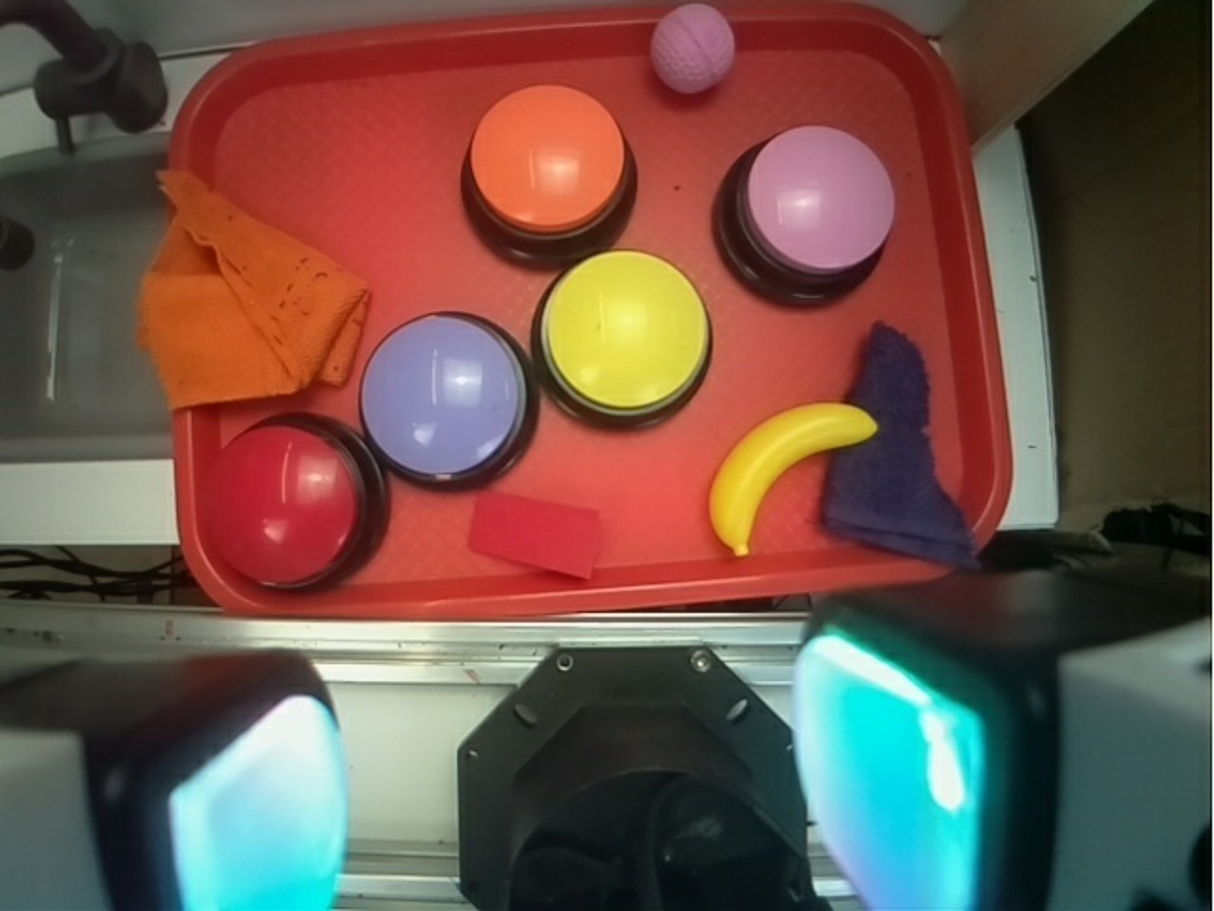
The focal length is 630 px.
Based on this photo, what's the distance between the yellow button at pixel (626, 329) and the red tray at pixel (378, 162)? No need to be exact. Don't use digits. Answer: one hundred sixty-seven millimetres
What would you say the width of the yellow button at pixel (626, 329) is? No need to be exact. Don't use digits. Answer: seventy-eight millimetres
